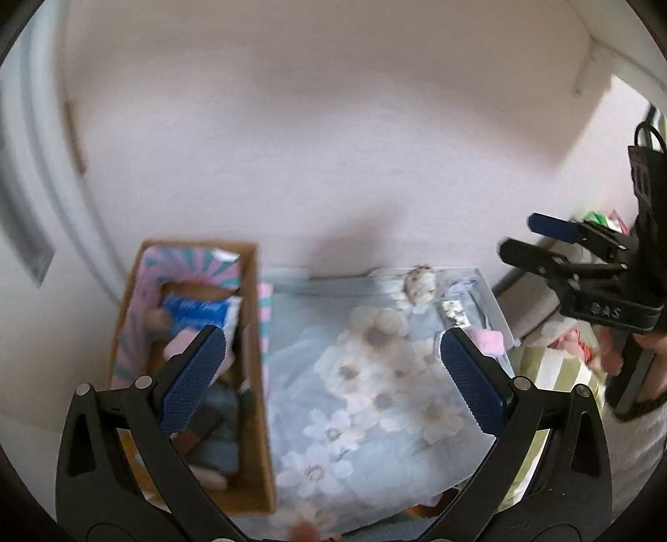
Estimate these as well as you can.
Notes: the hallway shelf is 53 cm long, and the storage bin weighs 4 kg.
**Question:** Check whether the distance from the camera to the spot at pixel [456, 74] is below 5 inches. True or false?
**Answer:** false

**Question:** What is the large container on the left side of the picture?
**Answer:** It is an open cardboard box with a pink and blue patterned lining.

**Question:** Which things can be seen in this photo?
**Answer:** There is an open box holding a blue packet and other items, a flowery surface with a small pink object on it, a pale wall, black gripper jaws, and a hand holding another black gripper.

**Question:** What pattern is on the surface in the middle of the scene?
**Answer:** White flowers on grey-blue

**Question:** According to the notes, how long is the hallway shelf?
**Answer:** The hallway shelf is 53 cm long.

